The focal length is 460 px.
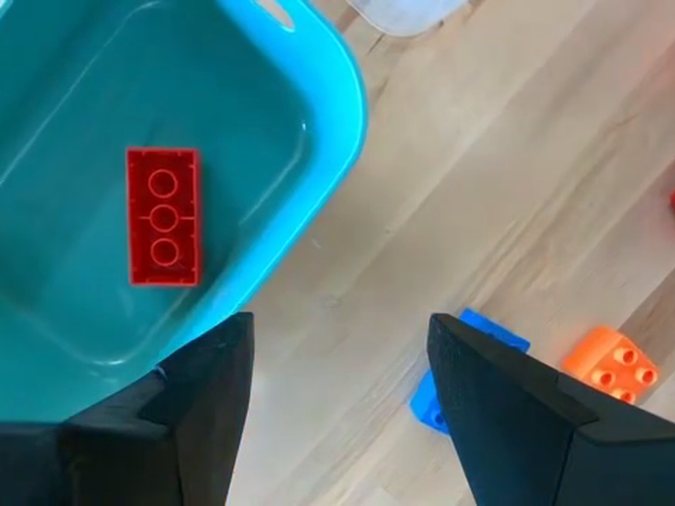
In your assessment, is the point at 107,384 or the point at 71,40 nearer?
the point at 71,40

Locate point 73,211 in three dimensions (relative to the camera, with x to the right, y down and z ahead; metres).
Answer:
(-0.136, -0.021, 0.225)

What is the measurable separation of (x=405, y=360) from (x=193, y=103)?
0.18 meters

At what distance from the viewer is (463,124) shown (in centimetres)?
24.2

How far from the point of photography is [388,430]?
0.26 metres

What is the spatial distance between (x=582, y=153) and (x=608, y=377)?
0.12 m

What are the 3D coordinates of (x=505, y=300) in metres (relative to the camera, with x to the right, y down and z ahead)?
(0.092, 0.026, 0.256)

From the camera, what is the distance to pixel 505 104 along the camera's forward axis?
0.24 metres

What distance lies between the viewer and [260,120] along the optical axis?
230mm

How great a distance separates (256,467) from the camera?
0.828 ft

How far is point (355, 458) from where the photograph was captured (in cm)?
25.8

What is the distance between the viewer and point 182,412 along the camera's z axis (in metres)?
0.06

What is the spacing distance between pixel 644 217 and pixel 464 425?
0.23 m

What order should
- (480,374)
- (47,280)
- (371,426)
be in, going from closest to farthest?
(480,374), (47,280), (371,426)

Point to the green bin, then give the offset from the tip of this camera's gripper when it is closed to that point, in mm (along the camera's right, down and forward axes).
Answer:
[319, 114], offset (-11, -85, 105)

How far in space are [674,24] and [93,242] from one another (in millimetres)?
323

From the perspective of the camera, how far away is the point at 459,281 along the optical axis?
0.827ft

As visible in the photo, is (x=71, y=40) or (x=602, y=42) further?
(x=602, y=42)
